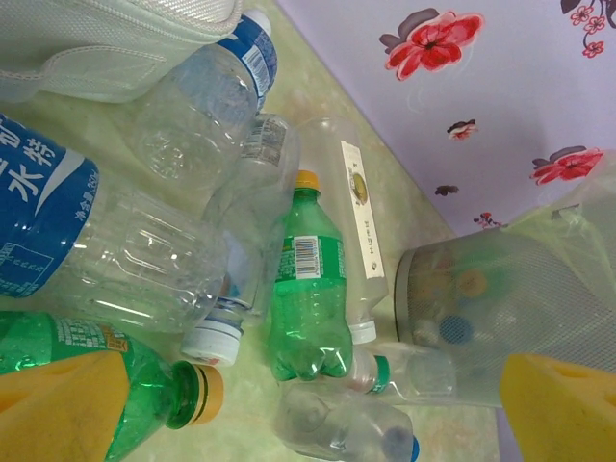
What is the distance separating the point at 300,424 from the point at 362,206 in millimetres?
182

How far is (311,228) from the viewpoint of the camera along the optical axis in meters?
0.280

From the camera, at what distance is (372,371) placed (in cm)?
32.2

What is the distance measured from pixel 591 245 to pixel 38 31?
0.423 metres

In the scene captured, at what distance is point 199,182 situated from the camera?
0.244m

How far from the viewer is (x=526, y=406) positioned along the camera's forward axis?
84 millimetres

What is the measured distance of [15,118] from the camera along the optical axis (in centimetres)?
18.7

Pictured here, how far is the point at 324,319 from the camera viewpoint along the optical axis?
10.41 inches

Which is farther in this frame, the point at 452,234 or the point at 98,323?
the point at 452,234

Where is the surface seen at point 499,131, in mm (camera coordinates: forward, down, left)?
(569, -150, -289)

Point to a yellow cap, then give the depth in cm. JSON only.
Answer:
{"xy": [209, 394], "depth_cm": 19.3}

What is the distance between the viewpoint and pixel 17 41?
0.488ft

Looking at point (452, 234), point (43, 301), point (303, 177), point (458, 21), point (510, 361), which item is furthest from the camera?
point (452, 234)

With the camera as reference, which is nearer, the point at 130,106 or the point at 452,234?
the point at 130,106

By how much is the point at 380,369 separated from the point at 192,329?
0.623 feet

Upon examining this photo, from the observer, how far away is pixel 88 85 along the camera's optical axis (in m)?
0.196

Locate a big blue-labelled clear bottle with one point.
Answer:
[88, 242]

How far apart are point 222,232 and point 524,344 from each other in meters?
0.327

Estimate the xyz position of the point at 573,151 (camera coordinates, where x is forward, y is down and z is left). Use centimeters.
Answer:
(58.4, -12.3, -41.4)
